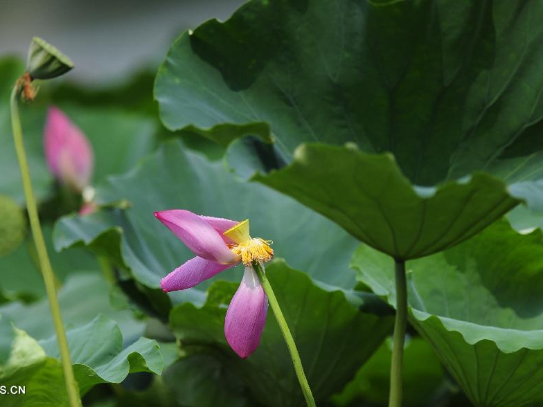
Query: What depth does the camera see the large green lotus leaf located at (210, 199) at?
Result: approx. 75.7 in
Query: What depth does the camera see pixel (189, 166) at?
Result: approx. 76.5 in
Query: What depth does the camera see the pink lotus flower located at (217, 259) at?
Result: approx. 51.7 in
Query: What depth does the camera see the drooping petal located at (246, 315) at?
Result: approx. 51.4 in
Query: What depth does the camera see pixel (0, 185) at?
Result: approx. 107.3 in
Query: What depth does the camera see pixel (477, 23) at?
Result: approx. 61.5 in
